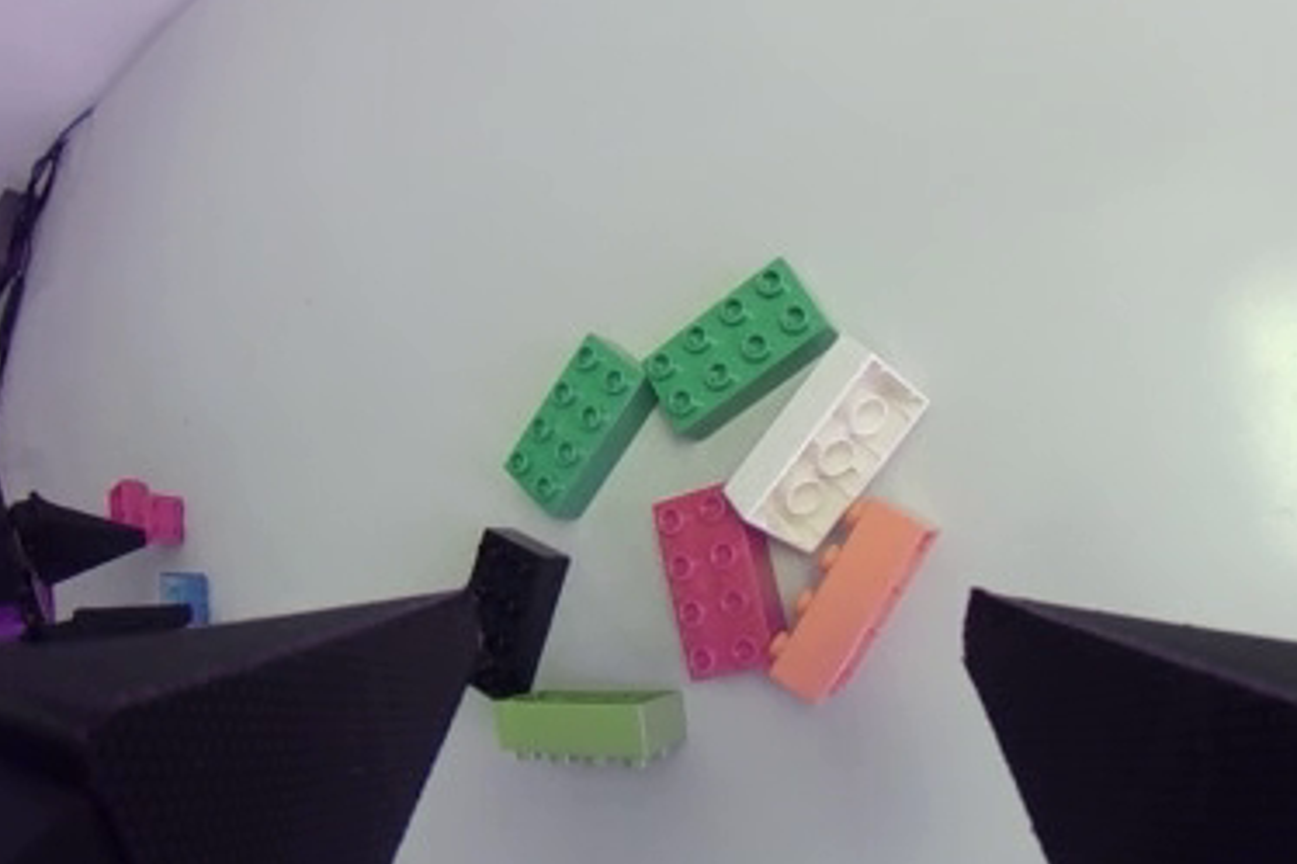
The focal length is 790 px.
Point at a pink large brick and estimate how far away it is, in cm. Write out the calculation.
Pixel: (729, 608)
Endpoints: (696, 494), (744, 672)
Apparent span = √((744 - 696)² + (672 - 494)²) = 184 px
Real span ≈ 6.0 cm
Distance = focal length × real span / apparent span = 790 × 6.0 / 184 = 25.8 cm
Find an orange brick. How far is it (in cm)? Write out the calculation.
Pixel: (844, 608)
Endpoints: (790, 690), (897, 511)
Apparent span = √((897 - 790)² + (690 - 511)²) = 209 px
Real span ≈ 6.2 cm
Distance = focal length × real span / apparent span = 790 × 6.2 / 209 = 23.4 cm
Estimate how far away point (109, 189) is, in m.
0.594
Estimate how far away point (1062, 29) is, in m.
0.255
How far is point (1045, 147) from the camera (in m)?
0.252
